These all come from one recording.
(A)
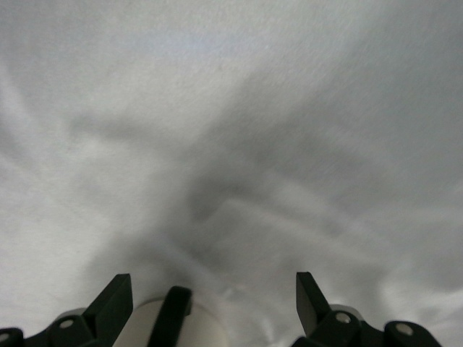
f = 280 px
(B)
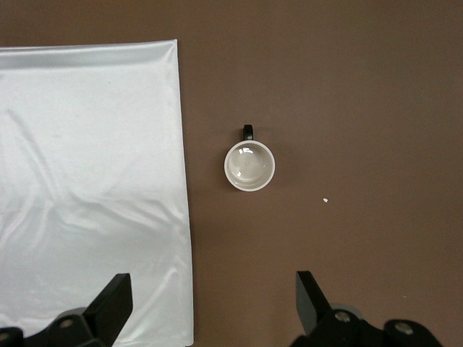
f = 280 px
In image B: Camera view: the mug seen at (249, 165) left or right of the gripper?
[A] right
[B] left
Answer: [A]
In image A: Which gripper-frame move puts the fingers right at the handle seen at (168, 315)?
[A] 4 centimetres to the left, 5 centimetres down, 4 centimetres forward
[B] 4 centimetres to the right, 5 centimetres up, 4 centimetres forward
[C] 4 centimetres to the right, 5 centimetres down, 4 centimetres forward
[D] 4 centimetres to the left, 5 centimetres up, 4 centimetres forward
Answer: [A]
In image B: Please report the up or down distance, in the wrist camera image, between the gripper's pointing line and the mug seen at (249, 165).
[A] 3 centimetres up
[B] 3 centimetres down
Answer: [A]
